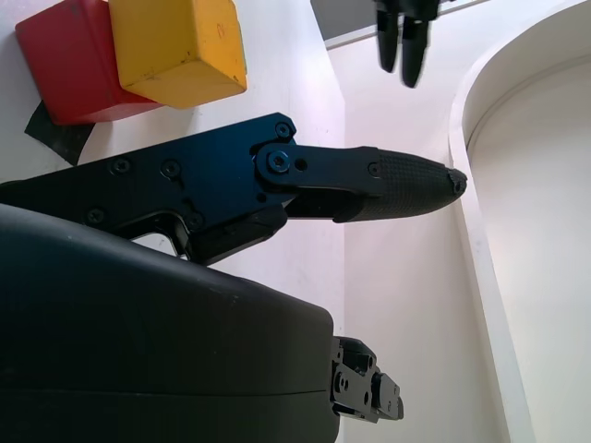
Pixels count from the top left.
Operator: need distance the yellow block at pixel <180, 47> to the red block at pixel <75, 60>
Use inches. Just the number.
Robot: 2.2
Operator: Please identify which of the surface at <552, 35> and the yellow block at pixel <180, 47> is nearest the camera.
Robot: yellow block at pixel <180, 47>
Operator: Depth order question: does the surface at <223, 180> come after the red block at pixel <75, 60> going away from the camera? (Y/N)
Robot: N
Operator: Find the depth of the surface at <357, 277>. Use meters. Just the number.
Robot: 0.541
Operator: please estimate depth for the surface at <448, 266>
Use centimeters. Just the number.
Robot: 48.5
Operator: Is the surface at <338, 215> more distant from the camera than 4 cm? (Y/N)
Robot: Y
